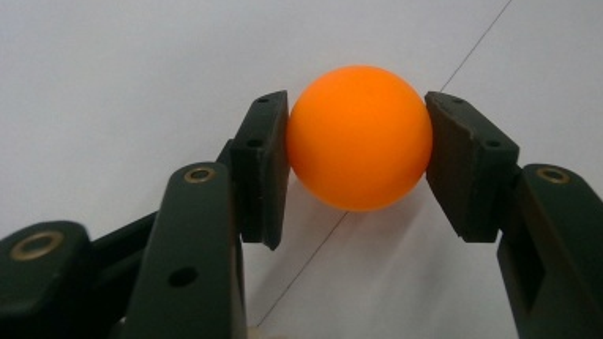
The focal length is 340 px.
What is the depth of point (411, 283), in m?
0.110
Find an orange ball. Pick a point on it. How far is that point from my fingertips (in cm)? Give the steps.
Where the fingertips would meet: pixel (349, 135), depth: about 10.8 cm
Orange ball: pixel (359, 134), depth: about 7.2 cm
Ahead = object depth - fingertip depth = 7.2 - 10.8 = -3.6 cm
Right of the fingertips: about 0.0 cm
Down from the fingertips: about 0.1 cm
Distance = sqrt(ahead^2 + right^2 + down^2) = sqrt((-3.6)^2 + 0.0^2 + 0.1^2) = 3.6 cm
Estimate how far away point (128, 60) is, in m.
0.135
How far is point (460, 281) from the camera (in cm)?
11.1
